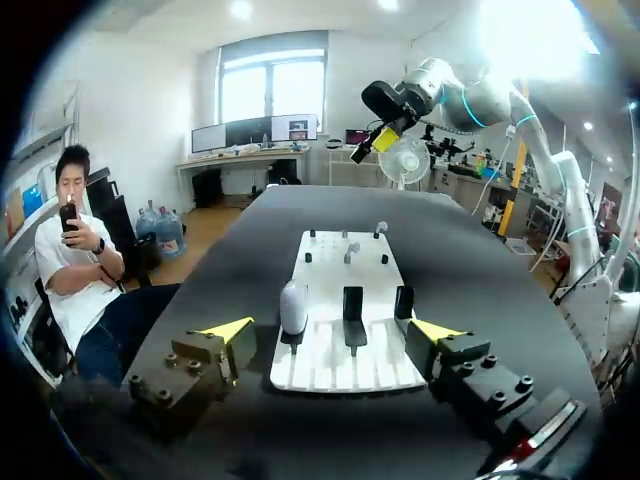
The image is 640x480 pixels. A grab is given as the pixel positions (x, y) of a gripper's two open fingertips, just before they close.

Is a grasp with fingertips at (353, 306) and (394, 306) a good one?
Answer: No

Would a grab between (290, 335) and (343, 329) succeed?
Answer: No

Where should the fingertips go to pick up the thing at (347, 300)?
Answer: [[332, 327], [371, 327]]

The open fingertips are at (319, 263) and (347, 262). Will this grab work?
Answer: No

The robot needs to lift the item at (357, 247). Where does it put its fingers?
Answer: [[330, 258], [371, 258]]

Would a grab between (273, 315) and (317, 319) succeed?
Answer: Yes

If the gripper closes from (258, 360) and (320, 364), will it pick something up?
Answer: No

